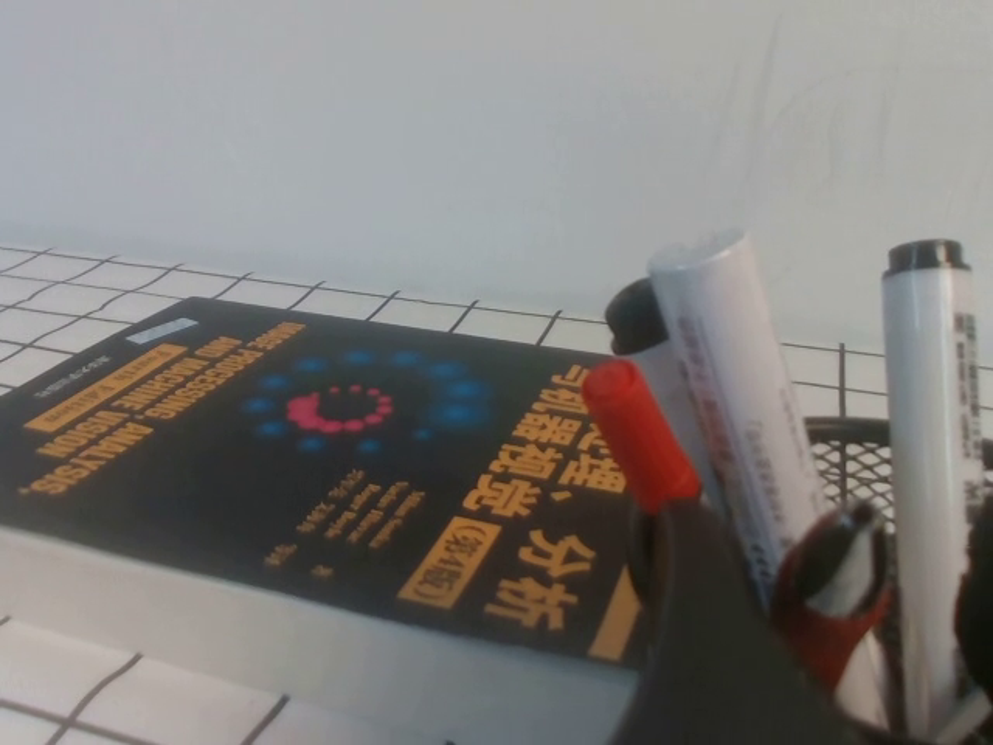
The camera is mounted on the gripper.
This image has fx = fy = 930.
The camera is 18 cm above the tabletop.
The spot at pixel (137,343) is 3 cm above the tabletop.
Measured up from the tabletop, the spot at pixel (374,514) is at 3 cm.
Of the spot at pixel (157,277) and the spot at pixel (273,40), the spot at pixel (273,40) is higher.
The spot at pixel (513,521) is 3 cm above the tabletop.
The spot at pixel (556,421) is 3 cm above the tabletop.
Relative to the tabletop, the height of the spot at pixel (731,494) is 11 cm.
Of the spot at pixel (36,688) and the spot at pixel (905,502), the spot at pixel (36,688) is lower.
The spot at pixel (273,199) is 5 cm above the tabletop.
